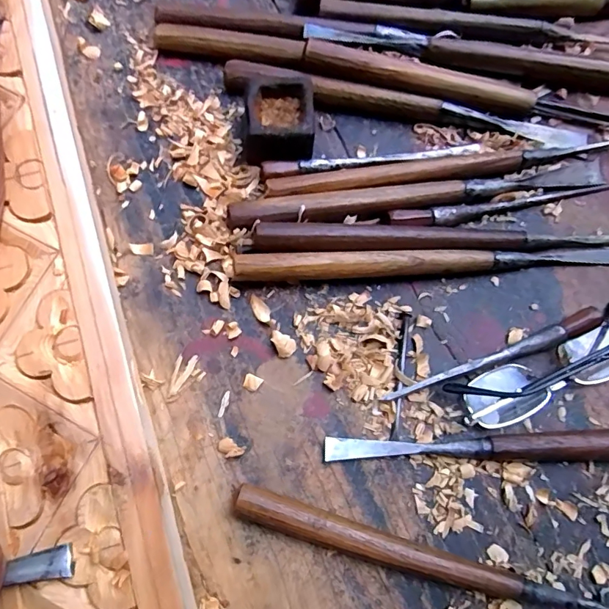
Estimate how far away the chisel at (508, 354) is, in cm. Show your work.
Edges: (387, 401), (599, 310)
True size ≈ 14.0 cm
Apparent size = √((599 - 387)² + (401 - 310)²) = 231 px
Focal length ≈ 470 px
Distance = focal length × true size / apparent size = 470 × 14.0 / 231 = 28.5 cm
